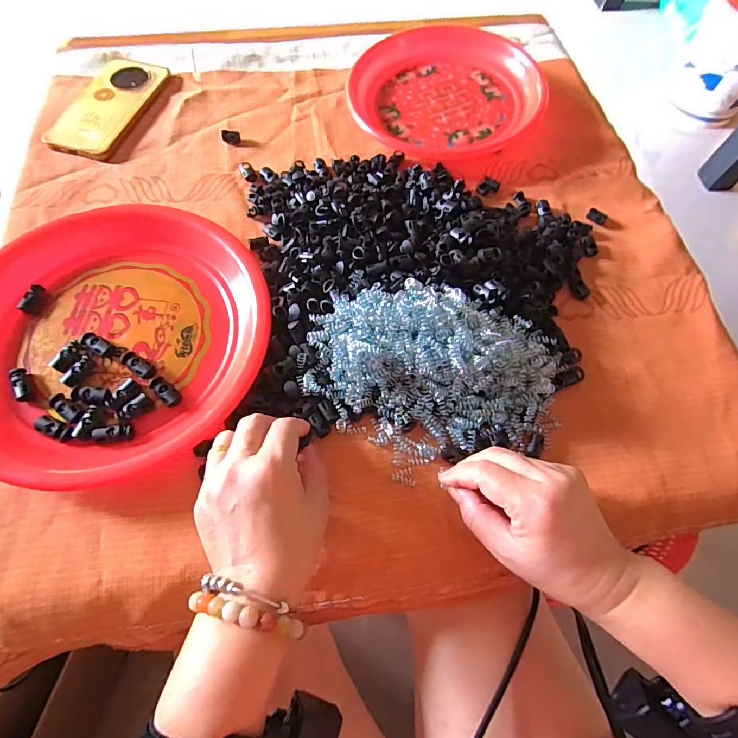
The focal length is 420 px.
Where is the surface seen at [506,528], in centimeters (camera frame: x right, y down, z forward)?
(9.0, 10.5, 27.7)

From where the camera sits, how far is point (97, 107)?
0.479 metres

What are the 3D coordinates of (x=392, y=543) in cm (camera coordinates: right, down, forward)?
(1.7, 13.0, 31.2)

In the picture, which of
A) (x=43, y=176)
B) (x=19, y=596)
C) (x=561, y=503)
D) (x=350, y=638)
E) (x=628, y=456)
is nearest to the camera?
(x=561, y=503)

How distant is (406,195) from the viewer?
0.436 meters

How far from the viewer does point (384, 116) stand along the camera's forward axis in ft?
1.667

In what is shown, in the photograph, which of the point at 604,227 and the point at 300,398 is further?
the point at 604,227

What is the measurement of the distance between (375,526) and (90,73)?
0.627 m

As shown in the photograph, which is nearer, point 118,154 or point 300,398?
point 300,398

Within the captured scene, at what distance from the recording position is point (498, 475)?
27.1 cm

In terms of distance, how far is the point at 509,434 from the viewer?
1.123 feet

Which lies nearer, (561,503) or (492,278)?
(561,503)

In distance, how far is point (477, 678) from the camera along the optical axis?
310mm

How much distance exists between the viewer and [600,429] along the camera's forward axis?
0.358m

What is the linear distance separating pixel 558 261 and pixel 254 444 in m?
0.325

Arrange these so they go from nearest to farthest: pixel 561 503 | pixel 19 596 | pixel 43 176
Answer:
pixel 561 503
pixel 19 596
pixel 43 176

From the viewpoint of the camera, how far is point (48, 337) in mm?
363

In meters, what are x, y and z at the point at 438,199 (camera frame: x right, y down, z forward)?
(0.069, -0.167, 0.418)

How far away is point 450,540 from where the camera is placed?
0.316 meters

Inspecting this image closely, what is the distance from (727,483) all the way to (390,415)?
28.0 centimetres

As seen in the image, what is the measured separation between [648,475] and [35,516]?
0.473 m

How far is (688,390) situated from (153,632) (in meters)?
0.481

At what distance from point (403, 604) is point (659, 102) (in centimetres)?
167.9
